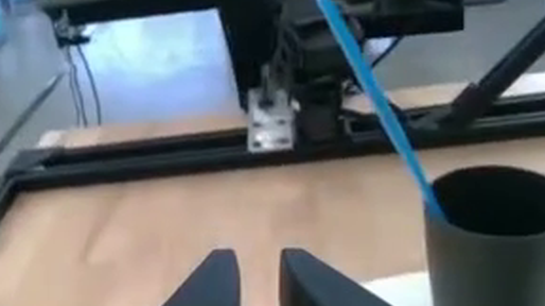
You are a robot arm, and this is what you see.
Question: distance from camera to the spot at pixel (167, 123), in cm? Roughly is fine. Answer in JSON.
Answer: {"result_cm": 82}

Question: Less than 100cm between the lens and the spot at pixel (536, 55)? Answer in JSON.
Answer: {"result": true}

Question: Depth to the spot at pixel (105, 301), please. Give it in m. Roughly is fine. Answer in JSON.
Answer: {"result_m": 0.51}

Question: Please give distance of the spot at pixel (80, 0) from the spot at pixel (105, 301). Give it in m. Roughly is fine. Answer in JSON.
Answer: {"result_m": 0.71}

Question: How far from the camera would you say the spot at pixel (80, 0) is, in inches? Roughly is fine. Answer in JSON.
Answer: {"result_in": 42}

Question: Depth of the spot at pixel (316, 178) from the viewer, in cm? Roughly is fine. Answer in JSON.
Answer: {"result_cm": 66}

